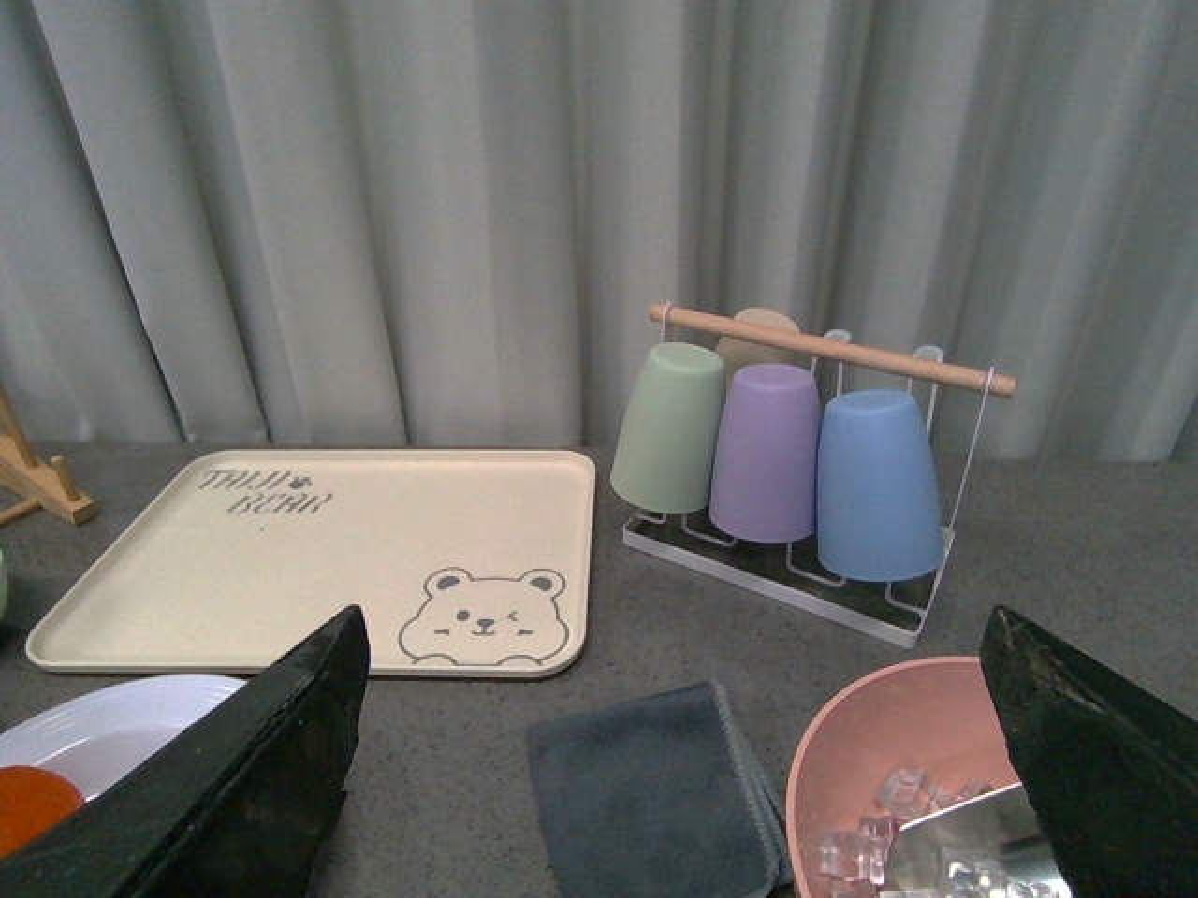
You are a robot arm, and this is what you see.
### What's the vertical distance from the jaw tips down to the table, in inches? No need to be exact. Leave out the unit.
12

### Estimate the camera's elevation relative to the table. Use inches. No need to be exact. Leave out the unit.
14

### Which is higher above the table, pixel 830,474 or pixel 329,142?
pixel 329,142

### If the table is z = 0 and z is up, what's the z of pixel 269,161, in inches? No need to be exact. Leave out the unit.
11

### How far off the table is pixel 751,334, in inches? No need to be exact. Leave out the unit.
7

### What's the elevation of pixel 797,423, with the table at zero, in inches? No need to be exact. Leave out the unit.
6

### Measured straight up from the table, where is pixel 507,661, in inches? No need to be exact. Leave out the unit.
0

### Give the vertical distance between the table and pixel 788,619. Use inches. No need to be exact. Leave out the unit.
0

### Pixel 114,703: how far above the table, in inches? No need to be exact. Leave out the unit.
1

